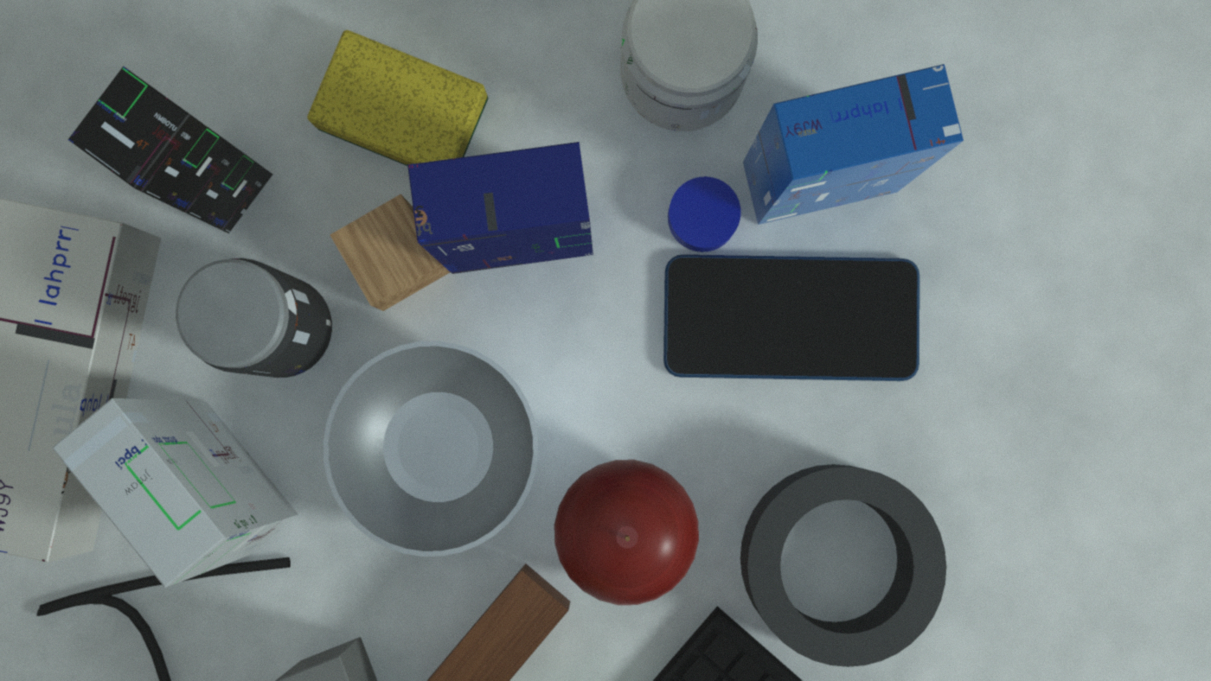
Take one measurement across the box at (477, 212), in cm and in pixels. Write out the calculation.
True size ≈ 8.7 cm
Opposite edges: (414, 221), (586, 198)
Size in the image = sqrt((586 - 414)^2 + (221 - 198)^2) = 174 px
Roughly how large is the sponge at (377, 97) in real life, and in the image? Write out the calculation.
True size ≈ 9.5 cm
Opposite edges: (324, 76), (472, 136)
Size in the image = sqrt((472 - 324)^2 + (136 - 76)^2) = 160 px
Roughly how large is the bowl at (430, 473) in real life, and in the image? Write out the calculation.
True size ≈ 12.4 cm
Opposite edges: (430, 341), (430, 556)
Size in the image = 556 - 341 = 215 px
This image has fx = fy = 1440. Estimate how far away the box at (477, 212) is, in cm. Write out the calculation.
Depth = focal length * true size / size in the image = 1440 * 8.7 / 174 = 72.0 cm
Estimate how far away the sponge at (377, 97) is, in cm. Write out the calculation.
Depth = focal length * true size / size in the image = 1440 * 9.5 / 160 = 85.5 cm
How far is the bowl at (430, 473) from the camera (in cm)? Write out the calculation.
Depth = focal length * true size / size in the image = 1440 * 12.4 / 215 = 83.1 cm
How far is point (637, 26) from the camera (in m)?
0.786
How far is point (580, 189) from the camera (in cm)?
72.0
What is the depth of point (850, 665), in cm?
82.0
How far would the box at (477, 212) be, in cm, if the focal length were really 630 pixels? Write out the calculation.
Depth = focal length * true size / size in the image = 630 * 8.7 / 174 = 31.5 cm
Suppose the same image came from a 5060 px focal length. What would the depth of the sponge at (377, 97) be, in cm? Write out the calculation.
Depth = focal length * true size / size in the image = 5060 * 9.5 / 160 = 300.4 cm
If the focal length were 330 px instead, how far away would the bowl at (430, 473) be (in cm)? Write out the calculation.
Depth = focal length * true size / size in the image = 330 * 12.4 / 215 = 19.0 cm
